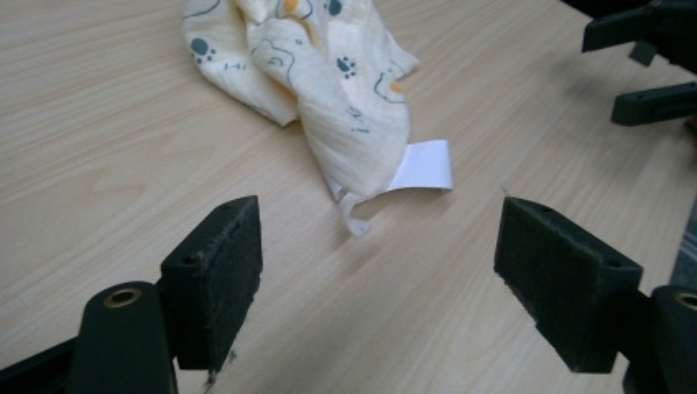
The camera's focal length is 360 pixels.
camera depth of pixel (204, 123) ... 20.9 centimetres
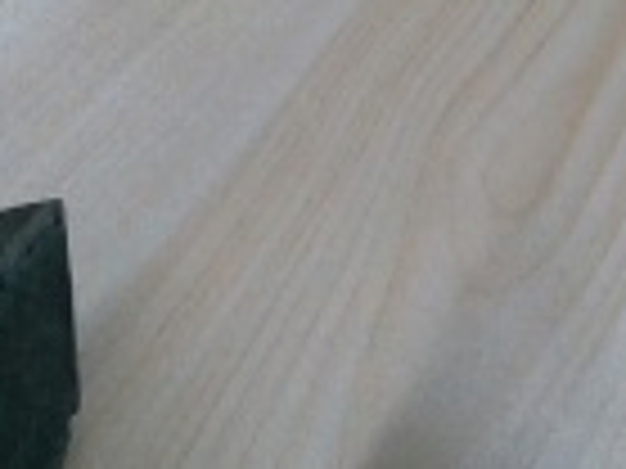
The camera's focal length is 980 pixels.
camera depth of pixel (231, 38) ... 14.2 centimetres
